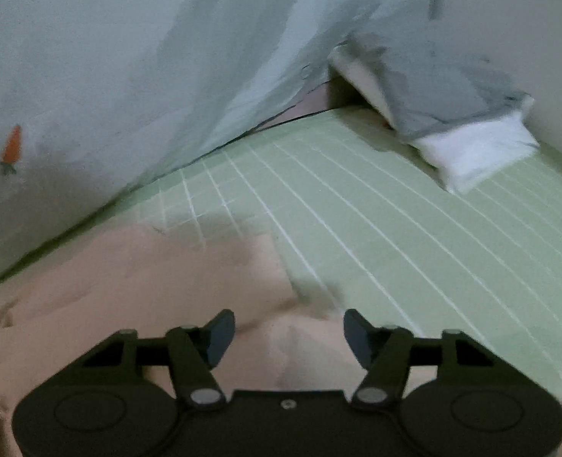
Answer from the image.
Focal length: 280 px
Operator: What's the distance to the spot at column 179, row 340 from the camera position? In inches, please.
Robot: From the lens, the spot at column 179, row 340 is about 3.2 inches away.
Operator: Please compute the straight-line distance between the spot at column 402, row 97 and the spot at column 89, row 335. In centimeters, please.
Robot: The spot at column 402, row 97 and the spot at column 89, row 335 sit about 43.5 centimeters from each other.
